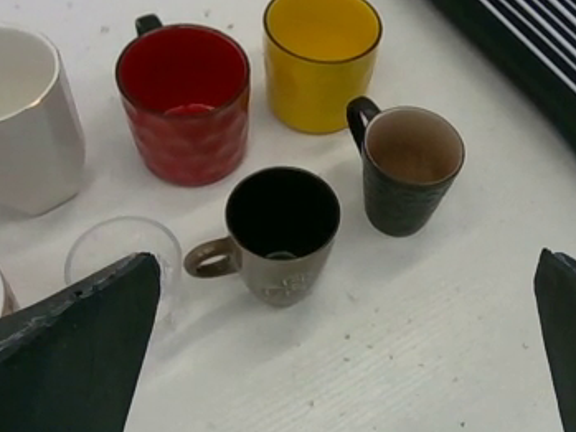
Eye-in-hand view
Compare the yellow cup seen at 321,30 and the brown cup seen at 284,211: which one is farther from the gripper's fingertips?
the yellow cup

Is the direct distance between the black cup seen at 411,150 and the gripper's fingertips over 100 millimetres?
yep

